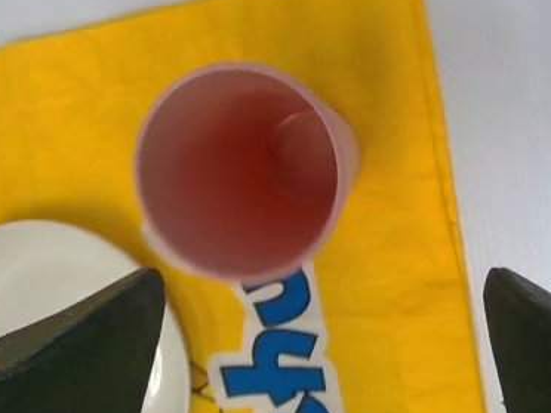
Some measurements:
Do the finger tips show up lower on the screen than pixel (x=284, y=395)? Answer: No.
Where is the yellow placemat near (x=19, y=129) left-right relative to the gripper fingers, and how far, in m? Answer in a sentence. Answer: Laterally, the yellow placemat near (x=19, y=129) lies away from the gripper tips by 0.206 meters left.
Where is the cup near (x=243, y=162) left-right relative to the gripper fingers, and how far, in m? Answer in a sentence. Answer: Laterally, the cup near (x=243, y=162) lies away from the gripper tips by 0.047 meters left.
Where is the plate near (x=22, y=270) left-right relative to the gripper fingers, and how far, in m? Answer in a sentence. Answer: Laterally, the plate near (x=22, y=270) lies away from the gripper tips by 0.207 meters left.
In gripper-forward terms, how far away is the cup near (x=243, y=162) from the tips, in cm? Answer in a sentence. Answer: The forward offset of the cup near (x=243, y=162) from the gripper's fingertips along the gripper's axis is 13.8 centimeters.
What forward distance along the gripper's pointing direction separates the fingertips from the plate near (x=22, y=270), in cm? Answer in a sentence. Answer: Along the tool axis, the plate near (x=22, y=270) sits beyond the tool tip by 13.3 centimeters.
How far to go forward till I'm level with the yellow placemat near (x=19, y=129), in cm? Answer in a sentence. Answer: Only counting the approach direction, the yellow placemat near (x=19, y=129) is forward of the fingertip plane by 20.2 centimeters.
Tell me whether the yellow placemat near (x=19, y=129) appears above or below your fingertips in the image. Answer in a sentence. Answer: The yellow placemat near (x=19, y=129) appears above the fingertips in the image.
